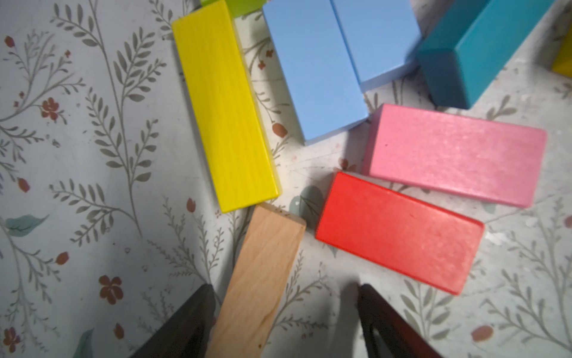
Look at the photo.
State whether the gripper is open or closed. The gripper looks partly open, with a gap between its two dark fingers.
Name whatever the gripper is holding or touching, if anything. Nothing clearly held; one finger is beside the tan block
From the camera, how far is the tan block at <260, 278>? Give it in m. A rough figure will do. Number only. 0.09
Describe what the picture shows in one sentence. Several colored rectangular blocks, including yellow, blue, teal, pink, red and tan ones, lie on a pale surface with a leaf and flower pattern, with two dark gripper fingertips at the bottom edge.
